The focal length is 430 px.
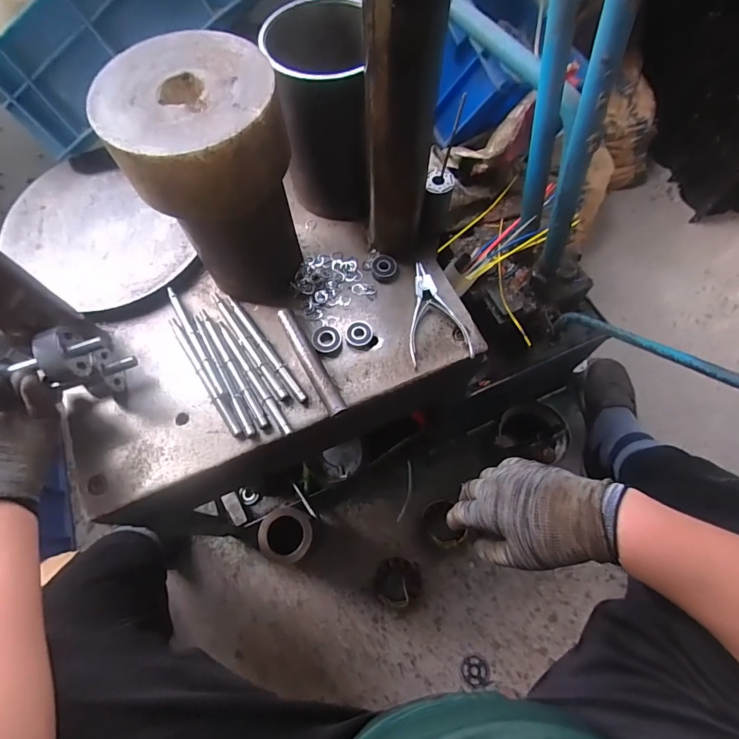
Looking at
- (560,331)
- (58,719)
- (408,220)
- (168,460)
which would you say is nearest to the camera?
(58,719)

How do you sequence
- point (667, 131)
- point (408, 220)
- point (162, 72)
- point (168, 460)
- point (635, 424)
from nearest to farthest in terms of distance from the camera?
point (162, 72)
point (168, 460)
point (408, 220)
point (635, 424)
point (667, 131)

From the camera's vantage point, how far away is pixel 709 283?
1006mm

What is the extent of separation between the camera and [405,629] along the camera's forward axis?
75.3 centimetres

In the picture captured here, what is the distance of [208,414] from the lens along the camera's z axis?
0.46 m

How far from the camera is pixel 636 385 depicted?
2.986ft

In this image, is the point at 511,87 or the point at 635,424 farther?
the point at 635,424

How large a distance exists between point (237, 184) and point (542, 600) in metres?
0.82

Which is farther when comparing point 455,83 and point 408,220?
point 455,83

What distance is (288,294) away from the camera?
0.51 m

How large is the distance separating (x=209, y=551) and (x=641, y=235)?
120.5 cm

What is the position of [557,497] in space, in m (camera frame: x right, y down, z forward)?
(0.160, 0.109, 0.363)

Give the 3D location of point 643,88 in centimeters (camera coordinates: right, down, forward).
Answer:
(70.1, -71.8, 108.8)

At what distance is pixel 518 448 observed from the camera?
710mm

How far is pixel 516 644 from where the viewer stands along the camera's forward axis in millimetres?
747

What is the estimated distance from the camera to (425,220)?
518 millimetres

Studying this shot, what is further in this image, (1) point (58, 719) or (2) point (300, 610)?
(2) point (300, 610)

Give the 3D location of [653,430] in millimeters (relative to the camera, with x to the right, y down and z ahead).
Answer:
(621, 134, 933)

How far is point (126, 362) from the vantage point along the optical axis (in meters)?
0.45

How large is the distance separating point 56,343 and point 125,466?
0.14 metres

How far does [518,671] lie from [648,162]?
4.153 feet

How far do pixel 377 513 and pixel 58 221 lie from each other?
0.69m

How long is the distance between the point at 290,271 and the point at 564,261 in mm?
407
